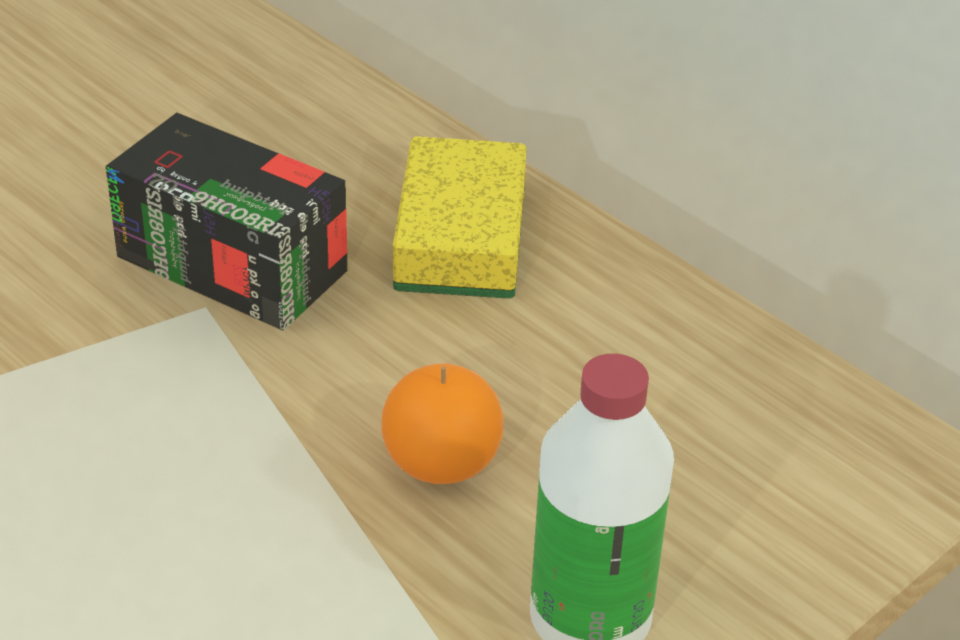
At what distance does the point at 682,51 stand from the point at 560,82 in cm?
13.2

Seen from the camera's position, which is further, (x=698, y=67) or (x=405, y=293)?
(x=698, y=67)

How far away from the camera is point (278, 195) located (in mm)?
1073

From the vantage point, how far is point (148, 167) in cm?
109.0

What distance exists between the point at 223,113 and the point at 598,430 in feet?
1.700

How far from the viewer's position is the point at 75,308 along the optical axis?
1100 millimetres

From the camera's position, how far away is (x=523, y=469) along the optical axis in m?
1.009

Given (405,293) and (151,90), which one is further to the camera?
(151,90)

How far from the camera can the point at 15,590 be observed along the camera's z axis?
0.934 meters

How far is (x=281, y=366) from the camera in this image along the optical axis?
106.7 centimetres

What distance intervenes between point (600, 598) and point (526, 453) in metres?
0.153

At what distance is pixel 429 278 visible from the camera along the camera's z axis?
43.73 inches

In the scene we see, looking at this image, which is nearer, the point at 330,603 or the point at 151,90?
the point at 330,603

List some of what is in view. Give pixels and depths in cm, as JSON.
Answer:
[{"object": "sponge", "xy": [460, 218], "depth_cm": 111.7}, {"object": "bottle", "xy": [601, 510], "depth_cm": 84.1}]

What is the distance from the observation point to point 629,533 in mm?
854

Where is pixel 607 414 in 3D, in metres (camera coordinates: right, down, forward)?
(0.057, 0.042, 0.824)

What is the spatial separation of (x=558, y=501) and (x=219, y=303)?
33.3 cm

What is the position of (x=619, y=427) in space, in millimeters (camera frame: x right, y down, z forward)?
(63, 48, 831)
